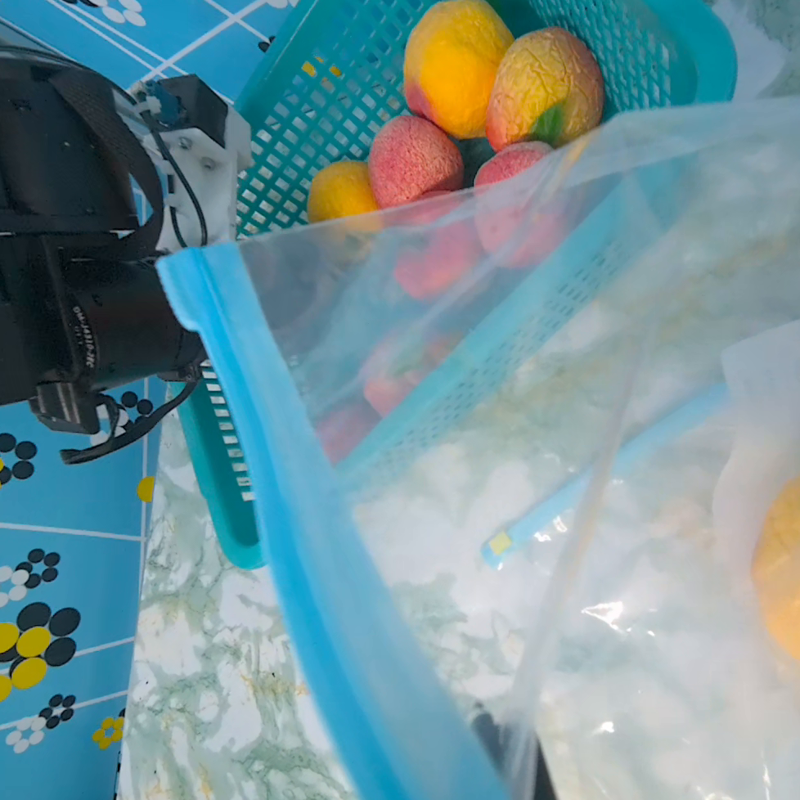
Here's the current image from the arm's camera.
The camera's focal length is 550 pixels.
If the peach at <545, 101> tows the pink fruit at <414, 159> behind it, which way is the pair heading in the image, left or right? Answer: right
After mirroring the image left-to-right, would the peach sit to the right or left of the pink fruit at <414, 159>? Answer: left
